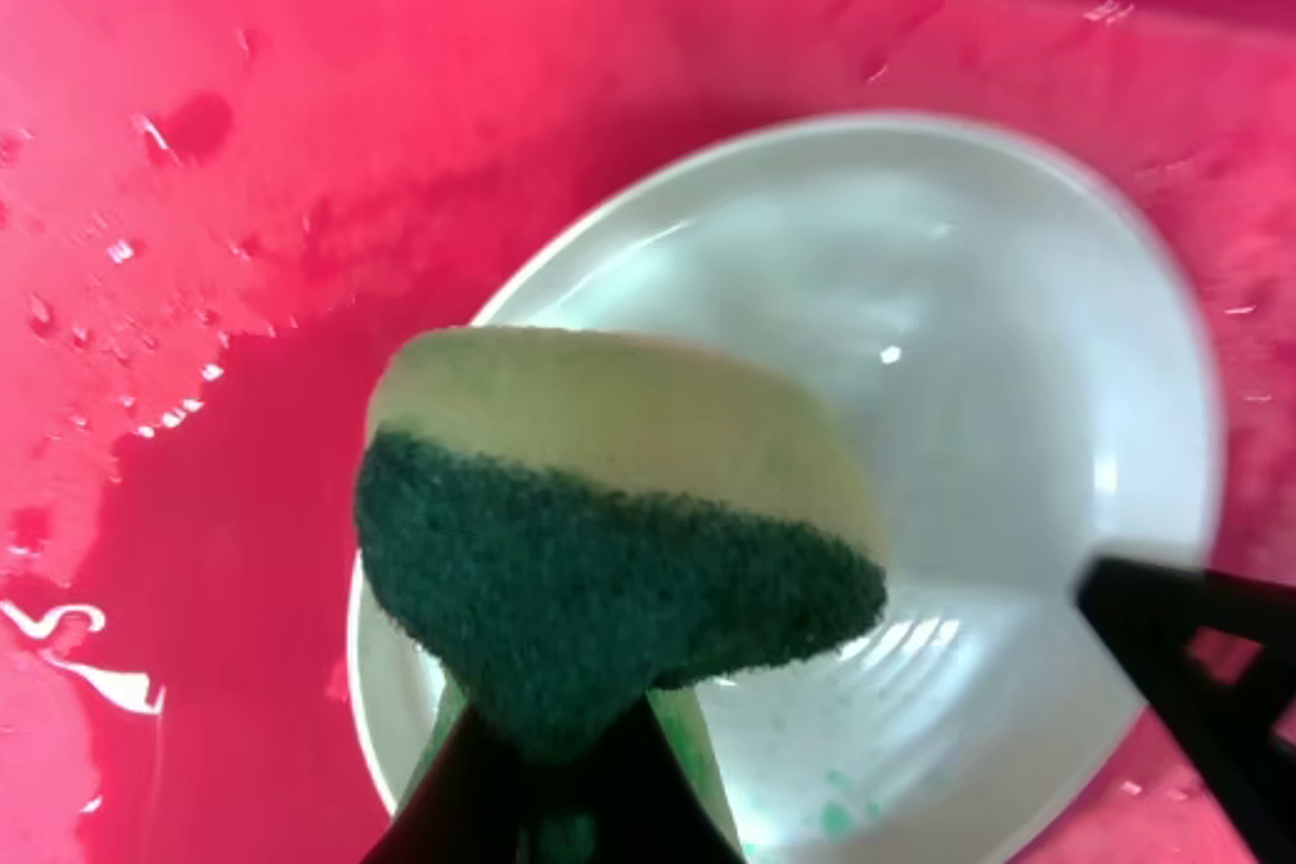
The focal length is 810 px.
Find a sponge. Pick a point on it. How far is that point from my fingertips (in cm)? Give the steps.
Where the fingertips would meet: at (554, 704), depth ≈ 9.5 cm
Sponge: at (619, 530), depth ≈ 6.9 cm
Ahead = object depth − fingertip depth = 6.9 − 9.5 = -2.6 cm
Right of the fingertips ≈ 0.6 cm
Down from the fingertips ≈ -2.4 cm
Total distance = √(ahead² + right² + down²) = √((-2.6)² + 0.6² + (-2.4)²) = 3.6 cm
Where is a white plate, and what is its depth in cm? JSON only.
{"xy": [895, 254], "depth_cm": 15.9}
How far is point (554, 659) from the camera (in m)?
0.070
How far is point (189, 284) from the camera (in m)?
0.134
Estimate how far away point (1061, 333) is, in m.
0.177
